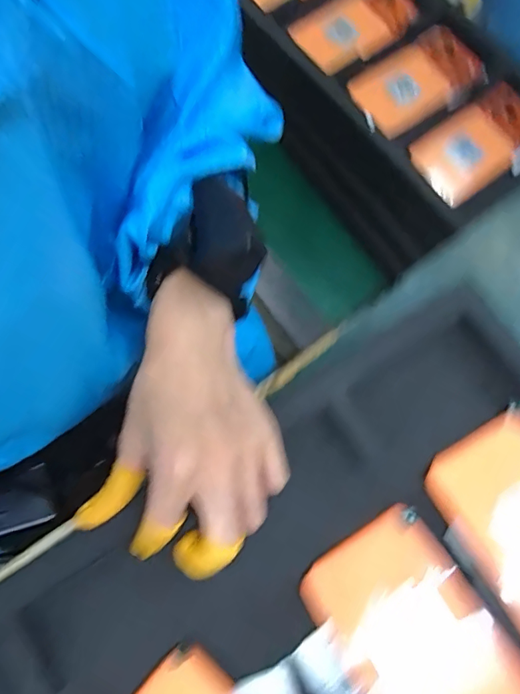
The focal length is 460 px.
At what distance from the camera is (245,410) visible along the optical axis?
270 mm

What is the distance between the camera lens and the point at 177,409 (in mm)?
248

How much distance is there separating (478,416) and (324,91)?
423 mm

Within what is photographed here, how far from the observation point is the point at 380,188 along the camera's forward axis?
0.543 m

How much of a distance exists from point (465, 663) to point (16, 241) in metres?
0.312

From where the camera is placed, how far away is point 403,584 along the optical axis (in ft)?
0.883

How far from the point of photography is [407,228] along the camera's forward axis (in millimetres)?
532

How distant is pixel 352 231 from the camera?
608 millimetres

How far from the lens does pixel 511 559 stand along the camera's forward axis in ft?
0.884

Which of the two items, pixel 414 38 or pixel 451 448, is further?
pixel 414 38

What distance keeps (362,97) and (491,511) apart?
1.569ft

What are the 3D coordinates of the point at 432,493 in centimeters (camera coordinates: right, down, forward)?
(10.9, 9.2, 29.1)

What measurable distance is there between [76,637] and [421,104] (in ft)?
2.010

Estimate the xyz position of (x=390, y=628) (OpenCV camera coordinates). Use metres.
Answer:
(0.074, 0.160, 0.262)

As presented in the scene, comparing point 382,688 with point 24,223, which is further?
point 382,688

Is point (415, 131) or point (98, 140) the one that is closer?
point (98, 140)

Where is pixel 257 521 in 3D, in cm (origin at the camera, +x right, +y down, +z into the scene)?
(-0.1, 9.8, 26.1)

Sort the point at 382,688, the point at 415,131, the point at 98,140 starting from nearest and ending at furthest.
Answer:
the point at 98,140 → the point at 382,688 → the point at 415,131

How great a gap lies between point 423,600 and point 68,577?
0.212 m

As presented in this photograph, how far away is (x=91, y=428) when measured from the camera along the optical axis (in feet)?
1.274

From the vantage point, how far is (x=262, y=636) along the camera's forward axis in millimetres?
279

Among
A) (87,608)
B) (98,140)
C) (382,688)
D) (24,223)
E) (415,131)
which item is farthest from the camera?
(415,131)

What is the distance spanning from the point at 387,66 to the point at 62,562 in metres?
0.597
